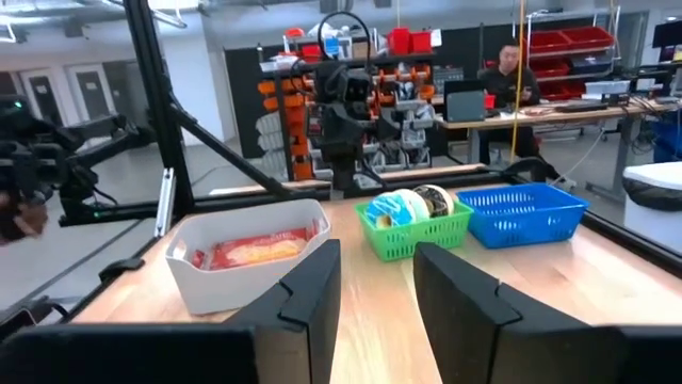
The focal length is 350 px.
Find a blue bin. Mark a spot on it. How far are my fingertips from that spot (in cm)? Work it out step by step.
Where the fingertips would meet: at (376, 253), depth ≈ 10.9 cm
Blue bin: at (526, 213), depth ≈ 46.6 cm
Forward = object depth − fingertip depth = 46.6 − 10.9 = 35.7 cm
Right of the fingertips ≈ 24.0 cm
Down from the fingertips ≈ 0.8 cm
Distance = √(forward² + right² + down²) = √(35.7² + 24.0² + 0.8²) = 43.0 cm
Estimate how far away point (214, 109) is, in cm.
454.3
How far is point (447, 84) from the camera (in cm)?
220.6
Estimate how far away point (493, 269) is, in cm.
44.4
